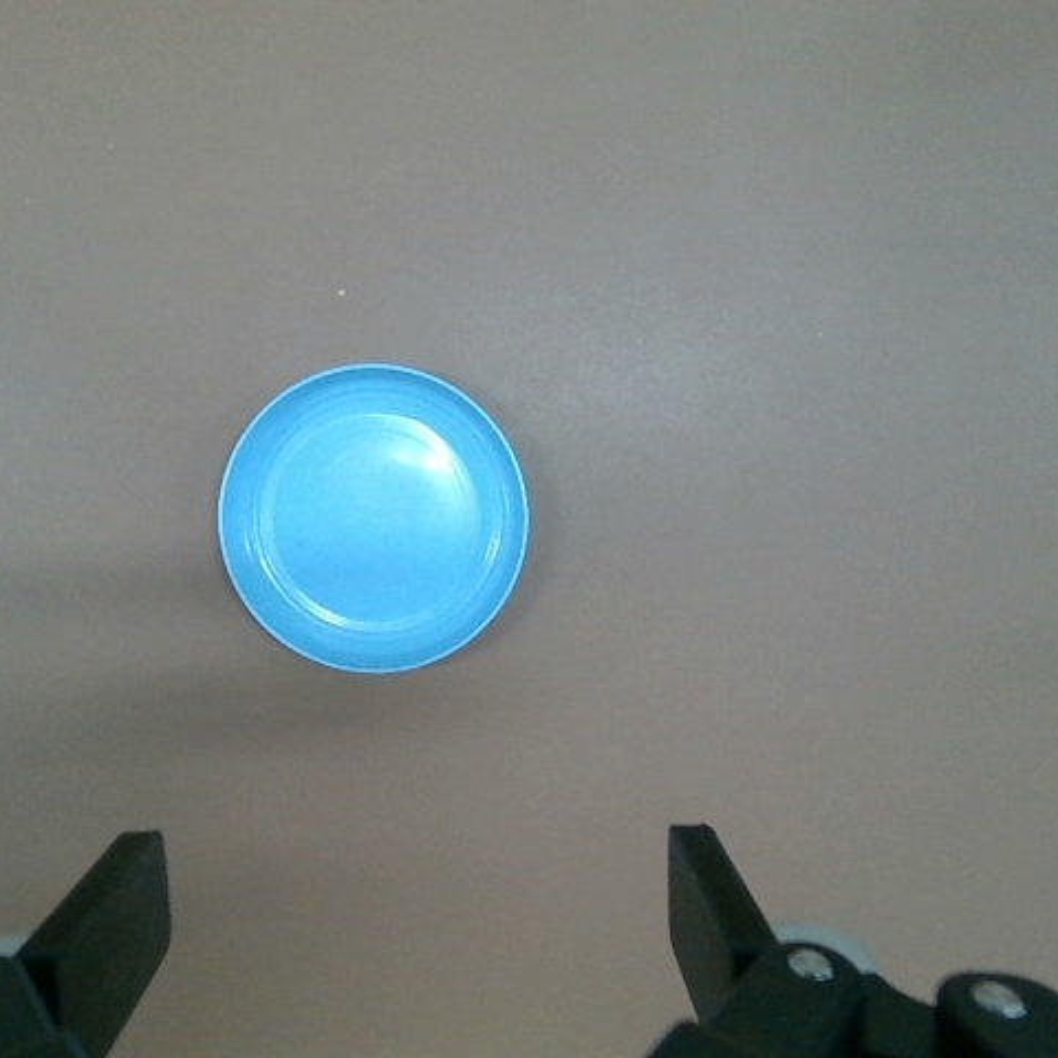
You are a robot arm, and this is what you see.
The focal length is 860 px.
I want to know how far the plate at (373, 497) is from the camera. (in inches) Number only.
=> 22
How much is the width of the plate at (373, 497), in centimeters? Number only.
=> 20
